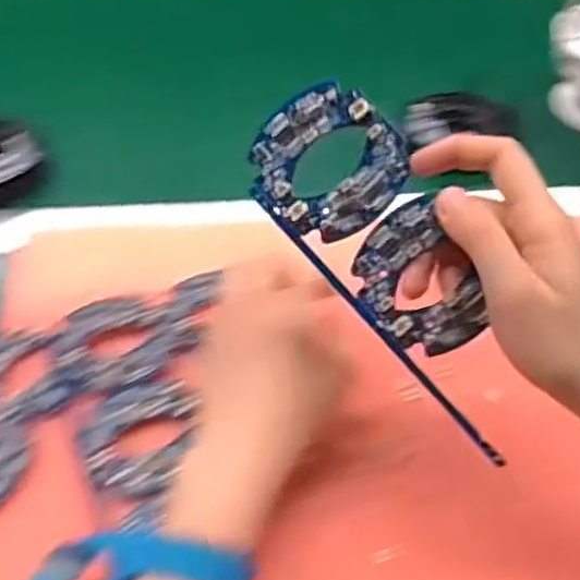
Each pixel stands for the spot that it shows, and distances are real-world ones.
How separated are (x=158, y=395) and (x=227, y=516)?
0.376 ft

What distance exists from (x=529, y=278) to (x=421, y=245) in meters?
0.054

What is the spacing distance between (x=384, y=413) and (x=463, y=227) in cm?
15.6

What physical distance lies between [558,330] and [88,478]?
261mm

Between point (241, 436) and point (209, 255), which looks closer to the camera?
point (241, 436)

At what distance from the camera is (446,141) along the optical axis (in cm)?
32.7

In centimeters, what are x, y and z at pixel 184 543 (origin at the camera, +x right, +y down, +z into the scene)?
(-4.5, 11.2, 34.1)

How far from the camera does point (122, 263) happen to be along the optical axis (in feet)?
1.795

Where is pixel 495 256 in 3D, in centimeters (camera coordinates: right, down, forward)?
(8.6, -1.4, 30.2)

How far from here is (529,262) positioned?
0.303 m

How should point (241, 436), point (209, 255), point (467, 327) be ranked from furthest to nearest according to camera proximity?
point (209, 255), point (241, 436), point (467, 327)

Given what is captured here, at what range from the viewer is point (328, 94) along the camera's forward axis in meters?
0.336

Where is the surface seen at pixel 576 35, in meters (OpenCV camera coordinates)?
(0.258, -0.230, 0.636)

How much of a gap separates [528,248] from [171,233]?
319 mm

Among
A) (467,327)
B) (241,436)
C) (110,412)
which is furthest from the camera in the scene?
(110,412)

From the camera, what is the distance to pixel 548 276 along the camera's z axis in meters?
0.298

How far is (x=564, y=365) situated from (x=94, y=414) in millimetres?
264

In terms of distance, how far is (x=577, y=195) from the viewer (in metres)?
0.652

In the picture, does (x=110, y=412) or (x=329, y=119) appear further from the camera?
(x=110, y=412)

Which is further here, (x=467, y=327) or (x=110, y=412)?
(x=110, y=412)

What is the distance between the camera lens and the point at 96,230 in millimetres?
564

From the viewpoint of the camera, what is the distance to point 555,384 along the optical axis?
30.3 cm

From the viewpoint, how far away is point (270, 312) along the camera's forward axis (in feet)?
1.316
